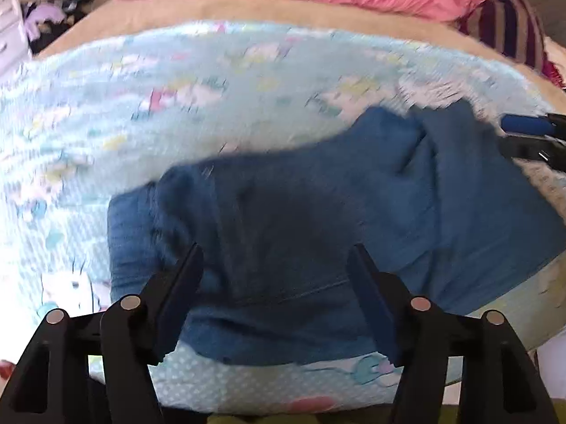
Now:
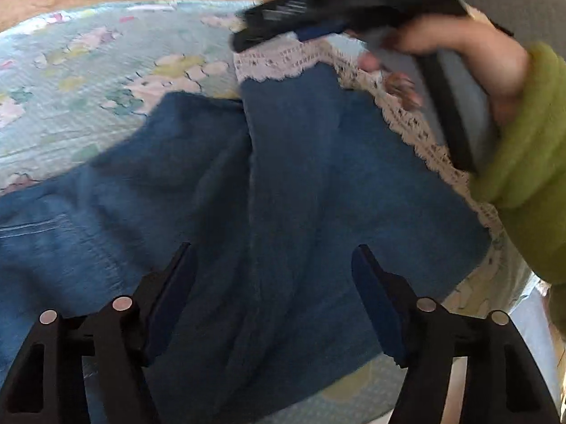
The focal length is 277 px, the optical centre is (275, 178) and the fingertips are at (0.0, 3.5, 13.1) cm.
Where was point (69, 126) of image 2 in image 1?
[278, 117]
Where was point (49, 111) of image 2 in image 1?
[253, 102]
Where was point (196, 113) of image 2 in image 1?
[390, 125]
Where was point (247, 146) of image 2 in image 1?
[428, 151]
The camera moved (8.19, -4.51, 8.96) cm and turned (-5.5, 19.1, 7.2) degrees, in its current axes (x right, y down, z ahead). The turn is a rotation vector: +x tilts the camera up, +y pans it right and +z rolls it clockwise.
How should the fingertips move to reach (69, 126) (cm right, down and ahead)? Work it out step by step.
Match in image 1: (278, 117)
Lens distortion: too large to triangulate
Depth: about 19.5 cm
Right of the camera: about -18.6 cm
Down from the camera: about -4.7 cm
Offset = (right, down, depth) - fingertips = (-18.6, -4.7, 19.5) - (0.0, 3.5, 13.1) = (-18.6, -8.2, 6.4) cm
Between the fingers? no
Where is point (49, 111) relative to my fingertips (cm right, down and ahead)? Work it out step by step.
Match in image 1: (253, 102)
Lens distortion: too large to triangulate
Depth: about 19.9 cm
Right of the camera: about -22.4 cm
Down from the camera: about -6.6 cm
Offset = (right, down, depth) - fingertips = (-22.4, -6.6, 19.9) - (0.0, 3.5, 13.1) = (-22.4, -10.1, 6.8) cm
Between the fingers? no
